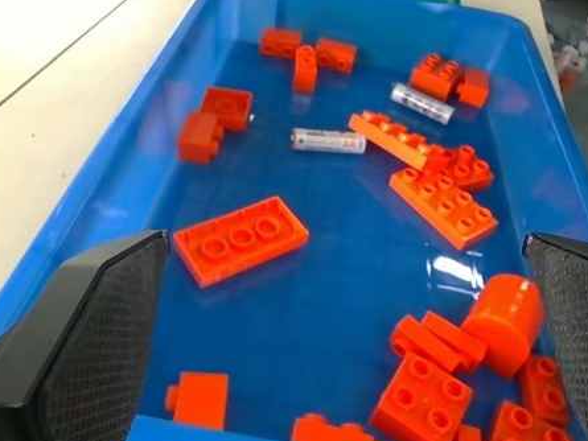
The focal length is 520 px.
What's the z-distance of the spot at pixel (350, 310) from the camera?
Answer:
9.4 inches
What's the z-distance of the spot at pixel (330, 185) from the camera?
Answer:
11.6 inches
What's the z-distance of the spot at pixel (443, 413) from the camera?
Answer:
7.5 inches
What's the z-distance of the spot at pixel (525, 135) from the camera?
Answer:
11.9 inches
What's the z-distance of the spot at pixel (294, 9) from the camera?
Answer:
14.8 inches
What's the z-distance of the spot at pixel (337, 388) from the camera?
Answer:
8.3 inches
